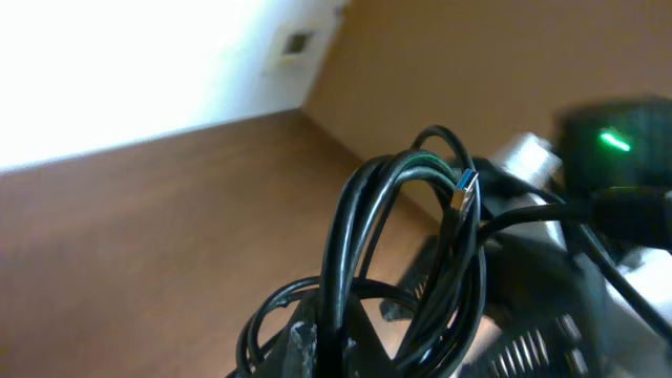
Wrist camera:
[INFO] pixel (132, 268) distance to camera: 48 cm
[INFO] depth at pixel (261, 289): 55 cm
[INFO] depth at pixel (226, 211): 64 cm
